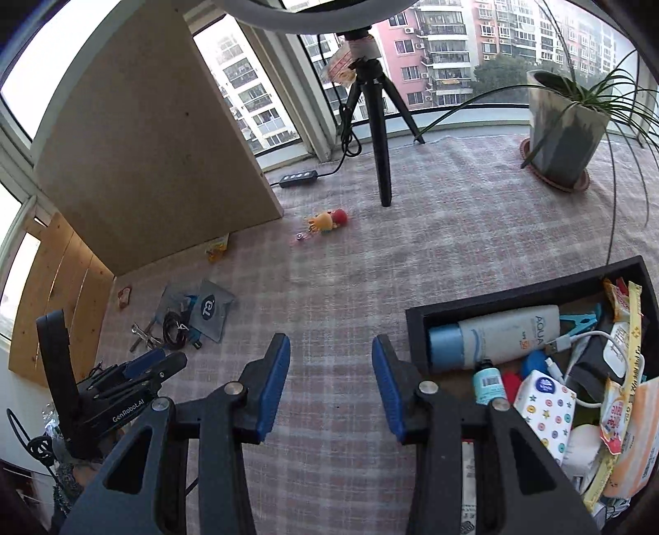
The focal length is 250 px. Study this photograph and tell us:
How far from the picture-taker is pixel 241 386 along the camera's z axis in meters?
0.08

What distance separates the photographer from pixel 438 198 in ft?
0.97

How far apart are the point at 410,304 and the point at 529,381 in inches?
5.59

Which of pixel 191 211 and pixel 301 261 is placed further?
pixel 191 211

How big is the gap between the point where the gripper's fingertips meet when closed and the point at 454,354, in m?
0.12

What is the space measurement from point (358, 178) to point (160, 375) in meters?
0.35

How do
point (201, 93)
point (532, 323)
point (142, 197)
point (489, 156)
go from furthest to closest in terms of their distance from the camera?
point (142, 197)
point (489, 156)
point (201, 93)
point (532, 323)

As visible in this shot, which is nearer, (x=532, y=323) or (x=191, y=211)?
(x=532, y=323)

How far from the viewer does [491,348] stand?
174 mm

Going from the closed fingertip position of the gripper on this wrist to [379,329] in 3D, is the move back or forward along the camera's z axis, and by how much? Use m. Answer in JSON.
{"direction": "forward", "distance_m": 0.117}

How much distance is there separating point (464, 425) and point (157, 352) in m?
0.30

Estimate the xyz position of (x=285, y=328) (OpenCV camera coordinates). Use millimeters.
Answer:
(-51, 62, 280)

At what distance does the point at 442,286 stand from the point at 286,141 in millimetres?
372

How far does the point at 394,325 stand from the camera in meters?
0.24

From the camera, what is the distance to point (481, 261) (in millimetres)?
239

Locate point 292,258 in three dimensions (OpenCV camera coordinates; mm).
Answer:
(-49, -20, 324)

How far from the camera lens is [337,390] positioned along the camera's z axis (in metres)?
0.23

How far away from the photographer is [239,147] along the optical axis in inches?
10.94

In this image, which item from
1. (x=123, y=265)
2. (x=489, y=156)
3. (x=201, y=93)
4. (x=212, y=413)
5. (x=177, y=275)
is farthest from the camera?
(x=123, y=265)

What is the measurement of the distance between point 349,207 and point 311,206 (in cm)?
5.8

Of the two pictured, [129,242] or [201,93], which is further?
[129,242]

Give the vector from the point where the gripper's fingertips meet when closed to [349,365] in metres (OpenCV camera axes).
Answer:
(0.018, 0.054, 0.110)

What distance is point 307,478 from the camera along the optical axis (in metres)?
0.19

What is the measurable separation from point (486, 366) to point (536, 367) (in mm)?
52

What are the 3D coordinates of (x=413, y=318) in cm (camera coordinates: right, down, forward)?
(6.7, 3.6, 19.4)

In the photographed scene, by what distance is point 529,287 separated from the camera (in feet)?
0.55

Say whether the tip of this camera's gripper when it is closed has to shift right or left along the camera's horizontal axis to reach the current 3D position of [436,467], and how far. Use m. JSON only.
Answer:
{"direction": "right", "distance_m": 0.025}
